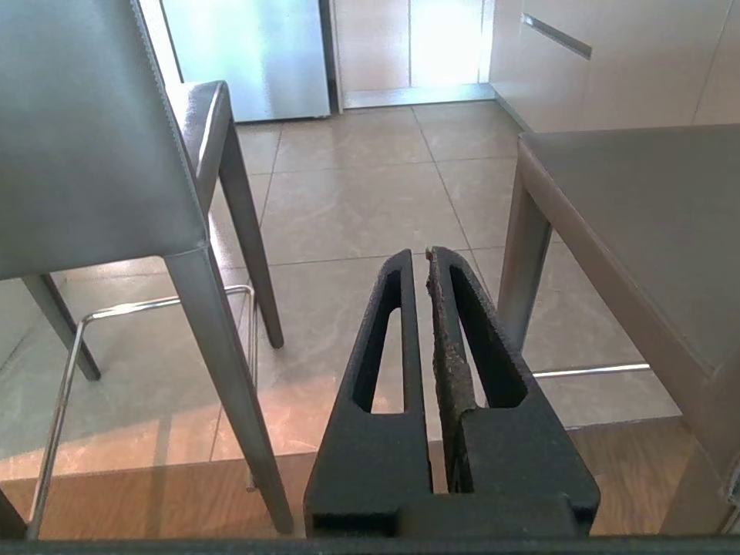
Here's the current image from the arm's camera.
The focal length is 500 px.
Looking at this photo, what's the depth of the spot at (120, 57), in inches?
13.3 inches
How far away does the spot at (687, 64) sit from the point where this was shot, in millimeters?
900 millimeters
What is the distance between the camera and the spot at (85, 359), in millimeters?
989 millimeters
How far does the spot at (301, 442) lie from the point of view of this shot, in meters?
0.881 meters
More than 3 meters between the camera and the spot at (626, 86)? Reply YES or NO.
NO
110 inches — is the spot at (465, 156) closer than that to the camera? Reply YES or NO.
YES
